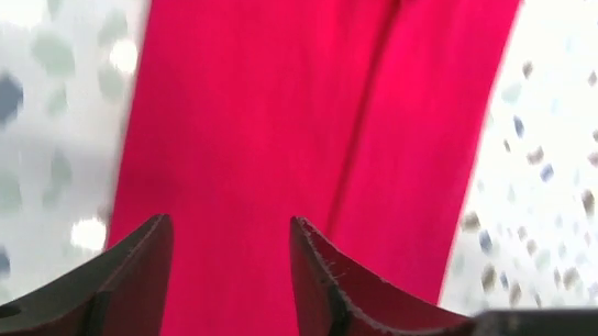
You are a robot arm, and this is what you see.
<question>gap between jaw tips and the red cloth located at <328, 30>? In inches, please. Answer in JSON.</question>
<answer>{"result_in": 5.5}</answer>
